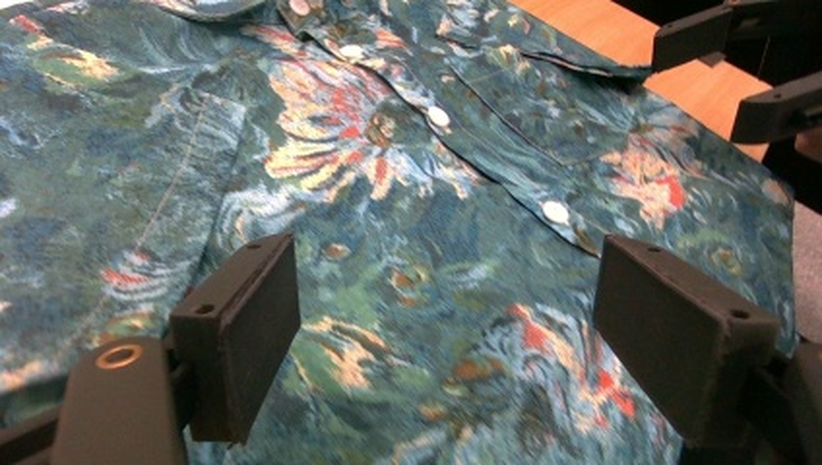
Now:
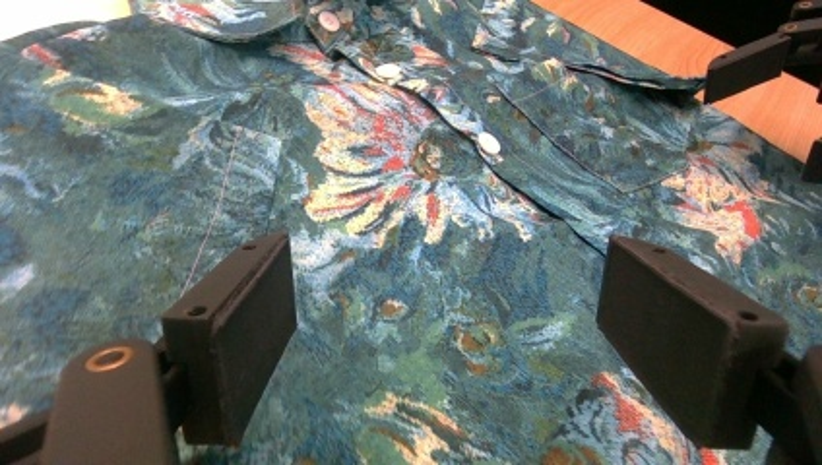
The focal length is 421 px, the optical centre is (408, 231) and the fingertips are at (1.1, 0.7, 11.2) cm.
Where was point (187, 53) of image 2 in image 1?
[163, 29]
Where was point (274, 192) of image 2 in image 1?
[237, 152]
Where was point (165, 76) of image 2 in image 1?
[143, 49]
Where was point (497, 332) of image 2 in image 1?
[428, 272]
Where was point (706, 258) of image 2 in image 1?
[629, 221]
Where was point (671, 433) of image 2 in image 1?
[572, 353]
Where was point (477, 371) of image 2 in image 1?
[407, 302]
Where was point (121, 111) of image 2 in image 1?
[98, 75]
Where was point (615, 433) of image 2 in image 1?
[520, 348]
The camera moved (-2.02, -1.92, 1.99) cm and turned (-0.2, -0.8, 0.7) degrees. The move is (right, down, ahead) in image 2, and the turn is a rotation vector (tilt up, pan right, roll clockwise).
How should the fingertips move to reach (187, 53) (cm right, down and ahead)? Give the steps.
In image 1: (163, 29)
Lens distortion: small
Without the rotation = (163, 29) rotated by (0.2, 0.8, -0.7) degrees = (168, 32)
Parallax in y = 32 - 53 = -21 px
Pixels from centre = 32 - 231 = -199 px
Depth = (focal length * move down - pixels from centre * move ahead) / parallax = (421 * (-1.92) - (-199) * 1.99) / (-21) = (-808.32 - (-396.01)) / (-21) = -412.31 / (-21) = 19.6 cm
Right of the camera ~ -10.4 cm
Down from the camera ~ -8.4 cm
Offset = (right, down, depth) - fingertips = (-10.4, -8.4, 19.6) - (1.1, 0.7, 11.2) = (-11.5, -9.1, 8.4) cm
Between the fingers? no
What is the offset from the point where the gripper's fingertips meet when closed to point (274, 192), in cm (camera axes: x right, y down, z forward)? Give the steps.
In image 1: (237, 152)
Lens distortion: small
Without the rotation = (237, 152) rotated by (0.2, 0.8, -0.7) degrees = (243, 153)
Parallax in y = 153 - 192 = -39 px
Pixels from centre = 153 - 231 = -78 px
Depth = (focal length * move down - pixels from centre * move ahead) / parallax = (421 * (-1.92) - (-78) * 1.99) / (-39) = (-808.32 - (-155.22)) / (-39) = -653.1 / (-39) = 16.7 cm
Right of the camera = (x - centre x) * depth / focal length = (274 - 408) * 16.7 / 421 = -5.3 cm
Down from the camera = (y - centre y) * depth / focal length = (192 - 231) * 16.7 / 421 = -1.5 cm
Offset = (right, down, depth) - fingertips = (-5.3, -1.5, 16.7) - (1.1, 0.7, 11.2) = (-6.4, -2.2, 5.5) cm
Between the fingers? no
